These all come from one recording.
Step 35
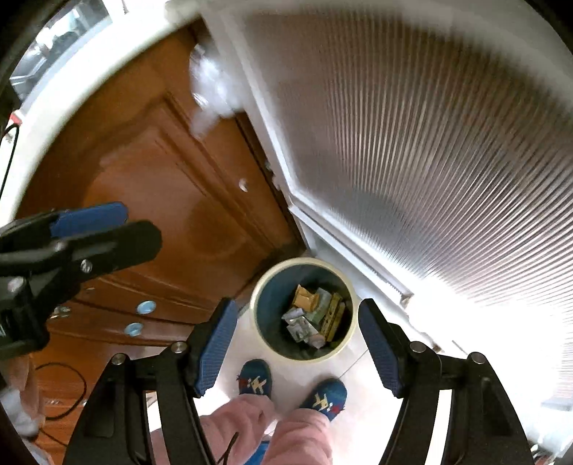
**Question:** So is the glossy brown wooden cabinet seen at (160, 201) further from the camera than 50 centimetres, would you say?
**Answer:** No

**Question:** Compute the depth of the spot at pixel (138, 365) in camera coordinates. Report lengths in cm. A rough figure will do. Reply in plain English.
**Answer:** The depth is 6 centimetres.

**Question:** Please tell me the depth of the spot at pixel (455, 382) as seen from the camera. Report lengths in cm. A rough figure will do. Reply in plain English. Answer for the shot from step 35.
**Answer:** 5 centimetres.

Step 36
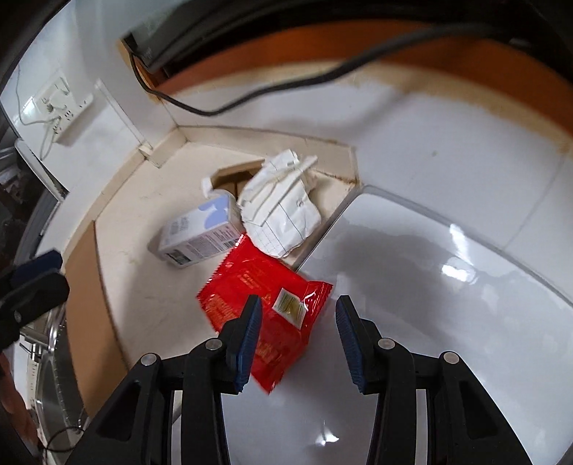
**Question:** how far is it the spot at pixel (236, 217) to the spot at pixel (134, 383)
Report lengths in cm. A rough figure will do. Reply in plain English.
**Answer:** My estimate is 15 centimetres.

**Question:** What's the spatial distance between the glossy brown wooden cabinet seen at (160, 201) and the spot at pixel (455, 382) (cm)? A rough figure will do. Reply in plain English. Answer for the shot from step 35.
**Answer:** roughly 34 centimetres

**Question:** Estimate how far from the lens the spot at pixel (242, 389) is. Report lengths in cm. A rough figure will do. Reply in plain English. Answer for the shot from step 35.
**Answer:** The camera is 53 centimetres from the spot at pixel (242, 389).

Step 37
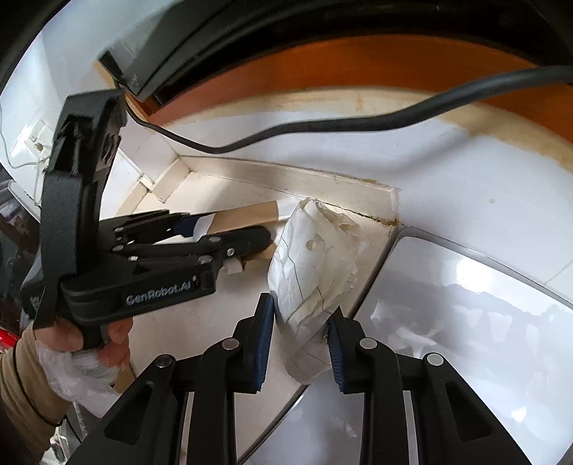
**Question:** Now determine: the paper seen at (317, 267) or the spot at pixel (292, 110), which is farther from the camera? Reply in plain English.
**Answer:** The spot at pixel (292, 110).

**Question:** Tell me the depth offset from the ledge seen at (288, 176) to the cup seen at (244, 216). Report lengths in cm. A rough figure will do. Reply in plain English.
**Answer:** Roughly -6 centimetres.

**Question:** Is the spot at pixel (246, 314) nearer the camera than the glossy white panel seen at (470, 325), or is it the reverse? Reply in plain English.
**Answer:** It's the glossy white panel seen at (470, 325).

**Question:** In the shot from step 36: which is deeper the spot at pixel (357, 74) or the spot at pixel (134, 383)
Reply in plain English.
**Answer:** My answer is the spot at pixel (357, 74).

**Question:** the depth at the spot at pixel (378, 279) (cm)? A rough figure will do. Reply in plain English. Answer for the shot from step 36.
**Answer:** Roughly 14 centimetres.

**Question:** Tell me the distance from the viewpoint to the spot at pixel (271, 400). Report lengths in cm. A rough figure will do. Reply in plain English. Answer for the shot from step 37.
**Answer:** 12 centimetres, roughly.

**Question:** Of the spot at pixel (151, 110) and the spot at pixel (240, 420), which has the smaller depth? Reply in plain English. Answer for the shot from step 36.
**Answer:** the spot at pixel (240, 420)

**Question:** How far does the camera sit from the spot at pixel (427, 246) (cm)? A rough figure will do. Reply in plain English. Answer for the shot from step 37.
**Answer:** 14 centimetres from the camera.

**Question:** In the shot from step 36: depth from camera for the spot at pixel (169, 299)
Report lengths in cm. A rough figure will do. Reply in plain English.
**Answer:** 20 centimetres from the camera.

